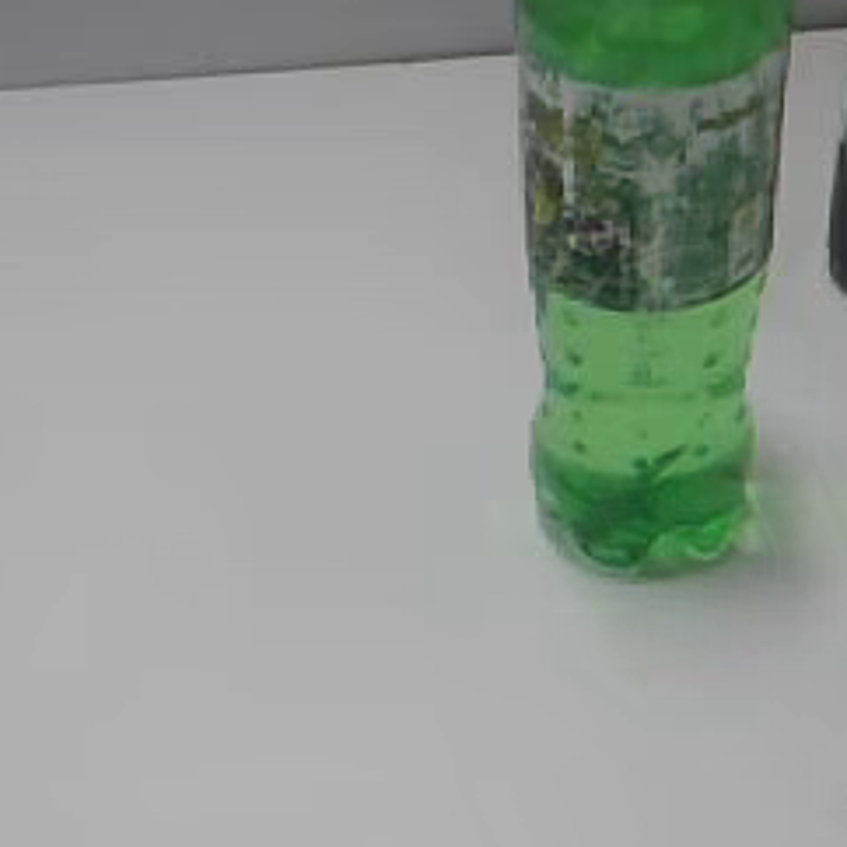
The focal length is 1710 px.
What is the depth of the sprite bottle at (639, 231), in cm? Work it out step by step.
Physical size: about 5.7 cm
Endpoints: (526, 231), (771, 231)
Size in the image = 771 - 526 = 245 px
Distance from the camera = focal length * physical size / size in the image = 1710 * 5.7 / 245 = 39.8 cm
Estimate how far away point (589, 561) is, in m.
0.48
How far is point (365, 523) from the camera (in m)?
0.51
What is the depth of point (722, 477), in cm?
46.2
